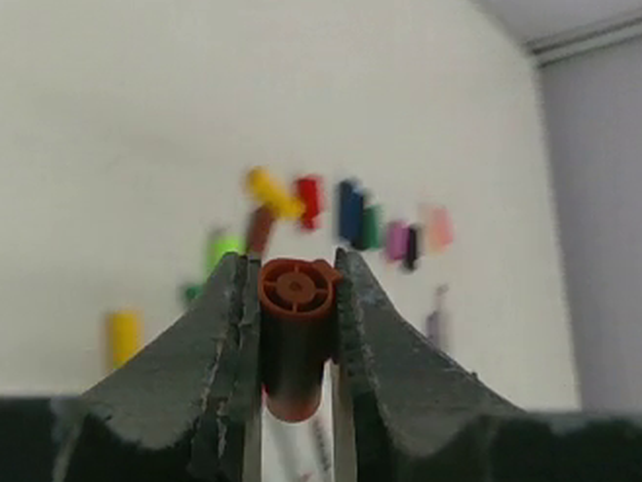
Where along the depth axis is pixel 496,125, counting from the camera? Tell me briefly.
The distance from the camera to pixel 496,125 is 0.787 m.

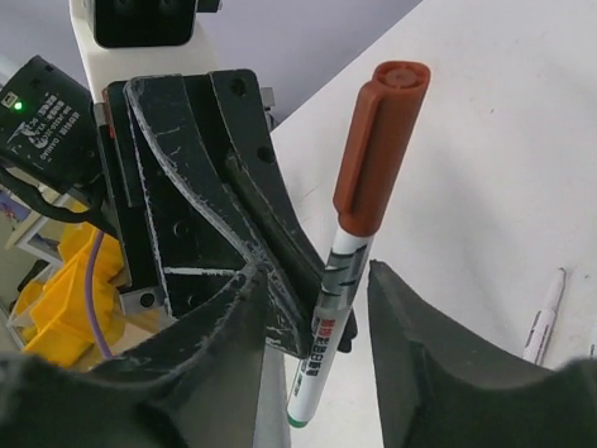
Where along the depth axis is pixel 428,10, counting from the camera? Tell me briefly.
The distance from the camera to pixel 428,10 is 0.623 m.

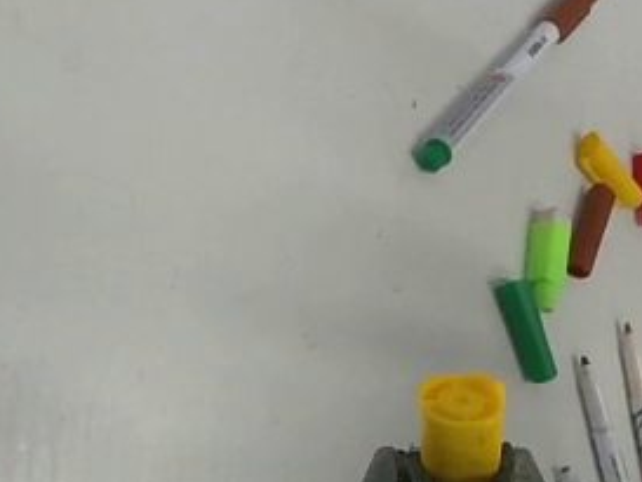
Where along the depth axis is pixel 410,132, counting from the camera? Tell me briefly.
The distance from the camera to pixel 410,132 is 0.325 m.

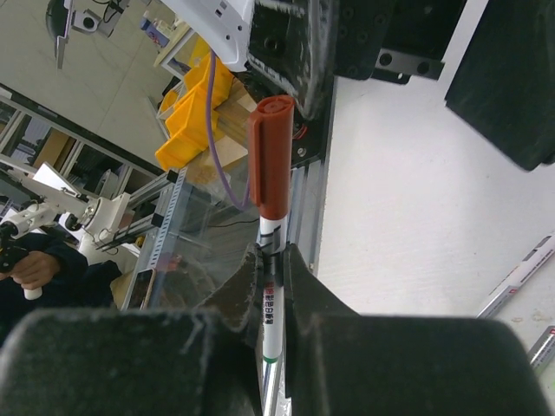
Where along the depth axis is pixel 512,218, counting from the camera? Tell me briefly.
The distance from the camera to pixel 512,218 is 0.266 m.

